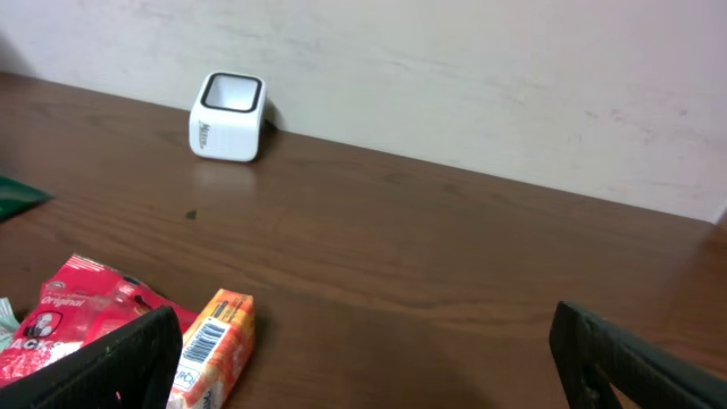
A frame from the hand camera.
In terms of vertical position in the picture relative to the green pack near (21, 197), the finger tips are further down.
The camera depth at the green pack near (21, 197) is 363 millimetres.
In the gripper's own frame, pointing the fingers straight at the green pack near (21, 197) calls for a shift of 339 millimetres to the left and 74 millimetres down.
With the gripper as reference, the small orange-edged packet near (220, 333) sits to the left.
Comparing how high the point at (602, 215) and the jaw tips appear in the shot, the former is higher.
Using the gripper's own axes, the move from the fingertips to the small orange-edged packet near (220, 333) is 82 millimetres to the left, 87 millimetres down and 91 millimetres forward.
